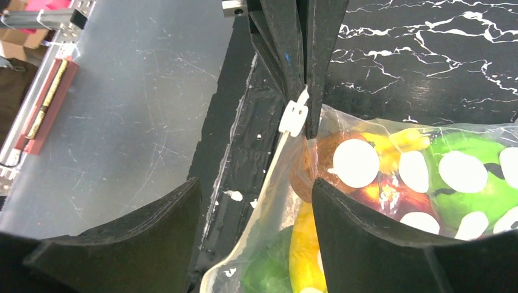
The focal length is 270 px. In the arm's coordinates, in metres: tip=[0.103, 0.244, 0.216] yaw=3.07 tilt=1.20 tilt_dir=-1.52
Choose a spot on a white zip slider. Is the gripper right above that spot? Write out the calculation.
White zip slider: pixel (295, 111)
Going straight down, the gripper lands at: (303, 210)
Error right in the image ≈ 0.028 m, after correcting for the viewing angle (in raw pixels, the point is left of the landing spot)
Error up in the image ≈ 0.030 m
Image right, in the arm's axes = (cos(yaw), sin(yaw)) = (cos(3.07), sin(3.07)) = (-0.997, 0.072)
Image up, in the arm's axes = (-sin(yaw), cos(yaw)) = (-0.072, -0.997)
Move = error right × image right + error up × image up = 0.028 × (-0.997, 0.072) + 0.030 × (-0.072, -0.997) = (-0.030, -0.028) m
New position = tip + move = (0.103, 0.244) + (-0.030, -0.028) = (0.073, 0.216) m
Length of the move = √((-0.030)² + (-0.028)²) = 0.041 m
Lined up (within 0.02 m)? 0.041 ≥ 0.02, so no
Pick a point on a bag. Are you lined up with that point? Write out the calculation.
Bag: pixel (450, 176)
Going straight down, the gripper lands at: (303, 210)
Error right in the image ≈ 0.119 m
Error up in the image ≈ 0.009 m
Image right, in the arm's axes = (cos(yaw), sin(yaw)) = (cos(3.07), sin(3.07)) = (-0.997, 0.072)
Image up, in the arm's axes = (-sin(yaw), cos(yaw)) = (-0.072, -0.997)
Move = error right × image right + error up × image up = 0.119 × (-0.997, 0.072) + 0.009 × (-0.072, -0.997) = (-0.119, 0.000) m
New position = tip + move = (0.103, 0.244) + (-0.119, 0.000) = (-0.016, 0.244) m
Length of the move = √((-0.119)² + 0.000²) = 0.119 m
Lined up (within 0.02 m)? 0.119 ≥ 0.02, so no
